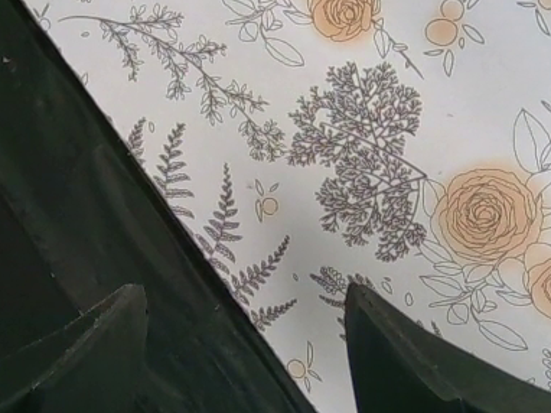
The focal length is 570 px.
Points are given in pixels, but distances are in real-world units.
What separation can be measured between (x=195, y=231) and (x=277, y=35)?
3.75 inches

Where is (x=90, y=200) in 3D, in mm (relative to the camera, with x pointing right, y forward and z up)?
(-91, 274, 3)

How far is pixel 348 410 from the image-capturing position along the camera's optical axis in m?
0.24

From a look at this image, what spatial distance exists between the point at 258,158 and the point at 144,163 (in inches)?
2.18

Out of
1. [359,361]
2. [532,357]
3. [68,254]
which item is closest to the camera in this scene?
[359,361]

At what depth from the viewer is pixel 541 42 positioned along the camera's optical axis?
23.0cm

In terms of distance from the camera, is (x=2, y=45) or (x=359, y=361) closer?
(x=359, y=361)

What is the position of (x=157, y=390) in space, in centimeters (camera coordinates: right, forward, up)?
(-5.6, 26.4, -8.8)

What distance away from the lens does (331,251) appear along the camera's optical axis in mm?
247

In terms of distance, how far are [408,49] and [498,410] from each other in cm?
19.6

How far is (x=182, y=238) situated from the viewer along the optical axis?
0.868 ft

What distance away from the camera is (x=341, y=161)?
0.810 ft

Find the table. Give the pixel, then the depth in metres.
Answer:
(482,91), 0.235 metres

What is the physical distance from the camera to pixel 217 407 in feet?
0.85

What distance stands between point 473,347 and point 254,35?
0.16 m

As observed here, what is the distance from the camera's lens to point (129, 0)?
0.27m

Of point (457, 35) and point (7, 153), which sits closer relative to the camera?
point (457, 35)

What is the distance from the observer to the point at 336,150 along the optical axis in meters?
0.25
